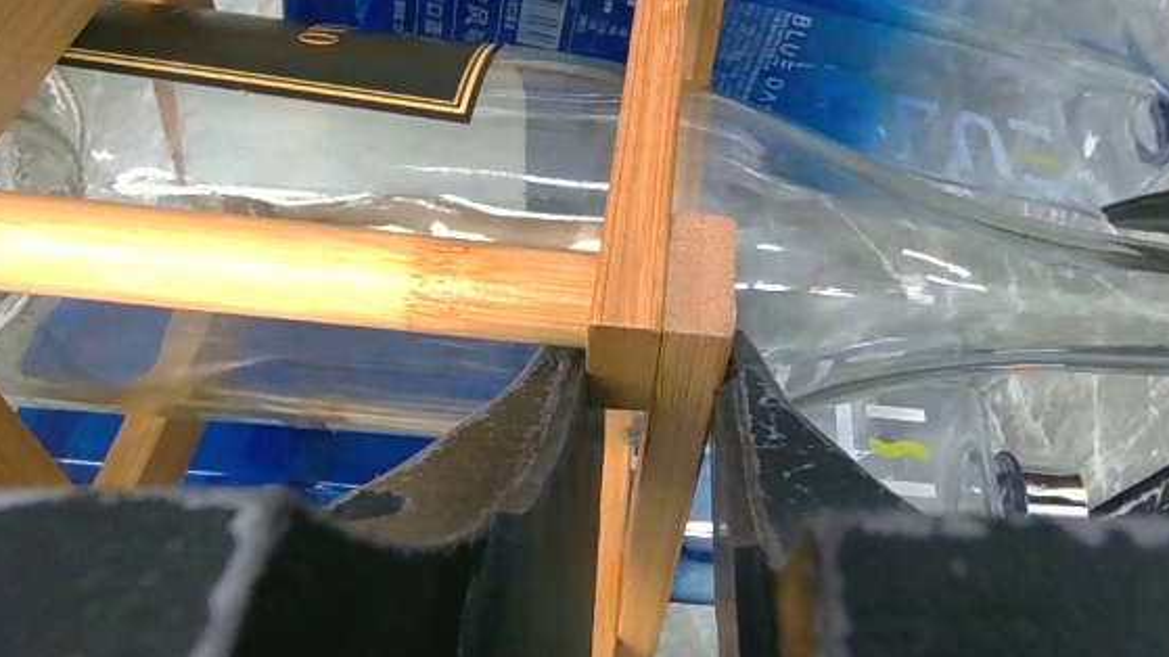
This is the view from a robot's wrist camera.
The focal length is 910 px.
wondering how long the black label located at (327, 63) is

I make the black label located at (327, 63) about 7.2 cm.

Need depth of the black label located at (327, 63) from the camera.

Somewhere near 16.4 cm.

